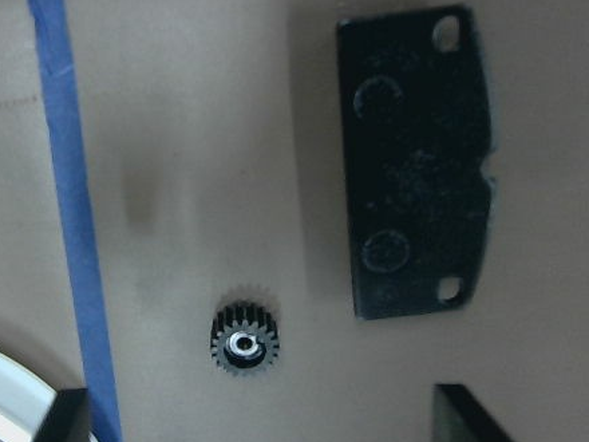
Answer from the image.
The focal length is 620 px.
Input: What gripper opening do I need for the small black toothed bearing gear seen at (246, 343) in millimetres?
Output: 21 millimeters
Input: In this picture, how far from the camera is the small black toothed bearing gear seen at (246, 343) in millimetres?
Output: 198 millimeters
